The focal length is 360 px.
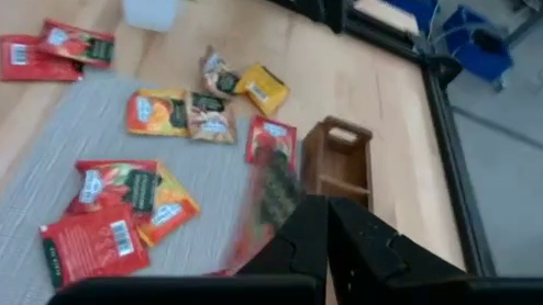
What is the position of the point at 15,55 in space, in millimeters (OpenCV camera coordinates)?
(-275, -105, 396)

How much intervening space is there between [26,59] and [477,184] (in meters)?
2.22

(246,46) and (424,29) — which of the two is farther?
(424,29)

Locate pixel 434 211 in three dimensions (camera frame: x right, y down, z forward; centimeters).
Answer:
(24.7, 8.9, 53.1)

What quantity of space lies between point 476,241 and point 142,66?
523mm

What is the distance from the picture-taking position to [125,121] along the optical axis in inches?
16.22

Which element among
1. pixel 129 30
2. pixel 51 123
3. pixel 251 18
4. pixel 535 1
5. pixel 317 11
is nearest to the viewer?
pixel 51 123

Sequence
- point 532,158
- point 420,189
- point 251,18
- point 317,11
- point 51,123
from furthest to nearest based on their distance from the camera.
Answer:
point 532,158 → point 251,18 → point 420,189 → point 317,11 → point 51,123

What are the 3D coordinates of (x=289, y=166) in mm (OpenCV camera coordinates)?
(24, 18, 465)

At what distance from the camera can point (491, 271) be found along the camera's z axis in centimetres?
50.2

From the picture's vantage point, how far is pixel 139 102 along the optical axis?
42.0 cm

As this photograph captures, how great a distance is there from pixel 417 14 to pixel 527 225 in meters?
1.67

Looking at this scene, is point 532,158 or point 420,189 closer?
point 420,189

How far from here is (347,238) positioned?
0.258 feet

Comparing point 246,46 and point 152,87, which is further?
point 246,46

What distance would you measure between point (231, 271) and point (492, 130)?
2.60 m

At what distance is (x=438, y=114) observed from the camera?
0.64 metres

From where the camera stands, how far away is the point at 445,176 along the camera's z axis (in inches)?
22.89

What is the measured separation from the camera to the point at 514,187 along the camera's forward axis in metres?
2.16

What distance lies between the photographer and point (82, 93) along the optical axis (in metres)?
0.41

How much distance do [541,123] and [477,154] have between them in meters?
1.06

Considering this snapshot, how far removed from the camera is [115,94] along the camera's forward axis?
16.70 inches

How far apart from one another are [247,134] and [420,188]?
11.11 inches
